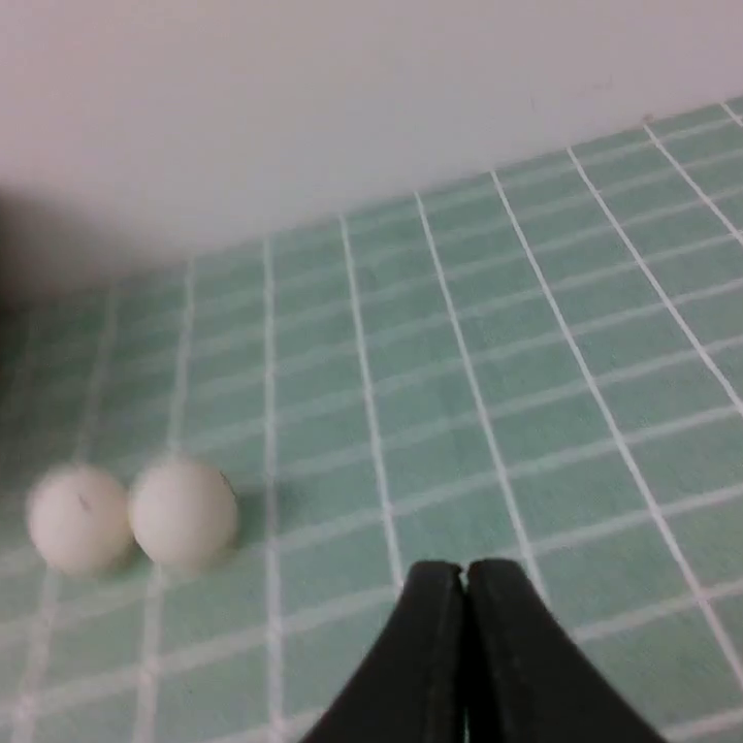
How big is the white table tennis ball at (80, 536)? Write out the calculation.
True size ≈ 4.3 cm
Edges: (69, 466), (87, 574)
Apparent size = √((87 − 69)² + (574 − 466)²) = 109 px
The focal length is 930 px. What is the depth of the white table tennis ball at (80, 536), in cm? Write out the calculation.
Distance from the camera = focal length × true size ÷ apparent size = 930 × 4.3 ÷ 109 = 36.7 cm
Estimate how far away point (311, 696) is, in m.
0.308
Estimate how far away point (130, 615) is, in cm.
35.9
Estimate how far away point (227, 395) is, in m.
0.456
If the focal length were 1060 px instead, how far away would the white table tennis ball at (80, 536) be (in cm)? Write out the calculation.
Distance from the camera = focal length × true size ÷ apparent size = 1060 × 4.3 ÷ 109 = 41.8 cm
